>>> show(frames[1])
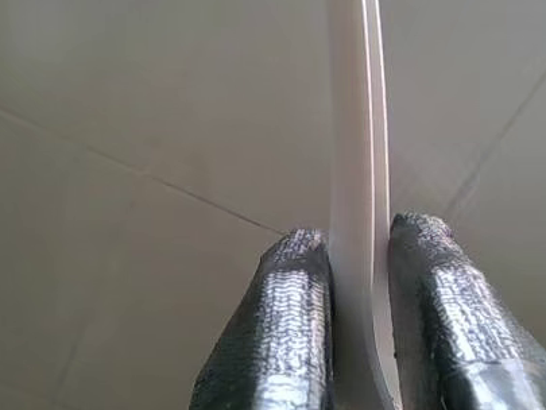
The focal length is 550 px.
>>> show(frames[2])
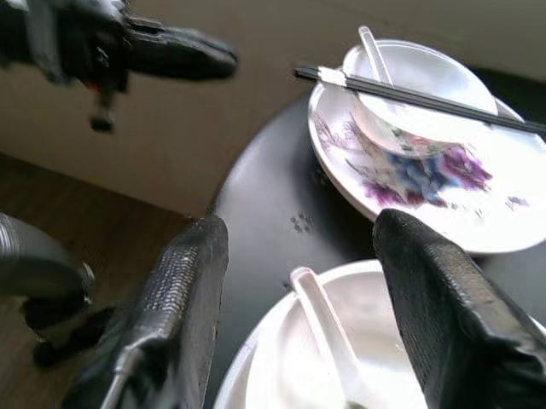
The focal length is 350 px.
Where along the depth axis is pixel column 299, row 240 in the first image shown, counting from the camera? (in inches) 3.3
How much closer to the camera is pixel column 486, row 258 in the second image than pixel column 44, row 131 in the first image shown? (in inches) 3.2
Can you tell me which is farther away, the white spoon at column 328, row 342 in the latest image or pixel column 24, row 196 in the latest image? pixel column 24, row 196 in the latest image
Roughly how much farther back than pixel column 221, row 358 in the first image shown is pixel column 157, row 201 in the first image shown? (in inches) 11.7
